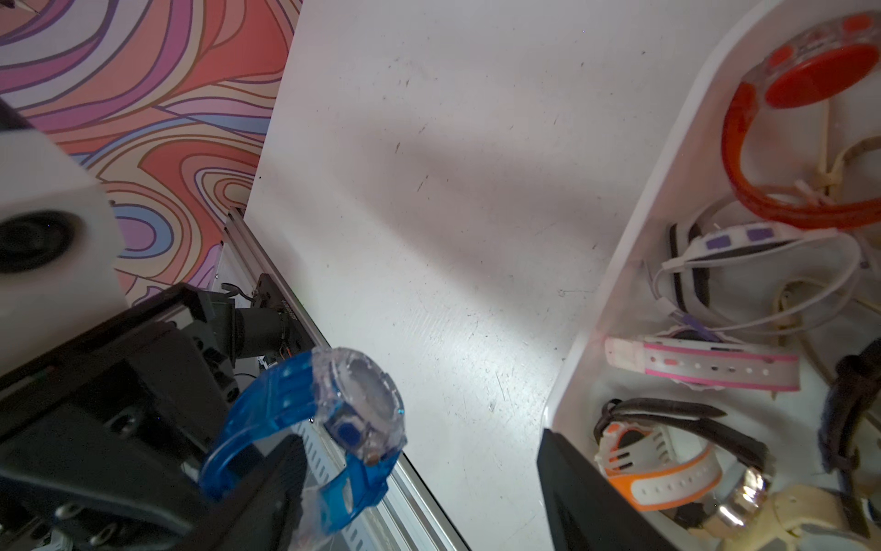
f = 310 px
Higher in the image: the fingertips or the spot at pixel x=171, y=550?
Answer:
The fingertips.
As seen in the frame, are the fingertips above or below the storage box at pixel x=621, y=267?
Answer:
Below.
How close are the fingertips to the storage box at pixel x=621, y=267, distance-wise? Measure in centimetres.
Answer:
13.5 centimeters.
